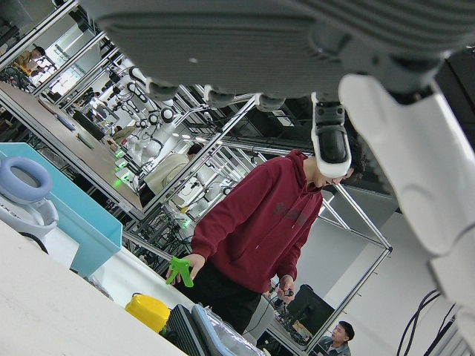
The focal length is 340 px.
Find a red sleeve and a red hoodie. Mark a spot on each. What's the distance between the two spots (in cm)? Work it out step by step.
Red sleeve: at (233, 211), depth ≈ 144.0 cm
Red hoodie: at (253, 235), depth ≈ 148.5 cm
Offset in the image plane ≈ 14.0 cm
Depth offset = 148.5 − 144.0 = 4.5 cm
Distance = √(offset in the image plane² + depth offset²) = √(14.0² + 4.5²) = 14.7 cm
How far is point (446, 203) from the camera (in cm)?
8.9
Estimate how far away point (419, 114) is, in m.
0.085
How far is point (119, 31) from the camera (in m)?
0.100
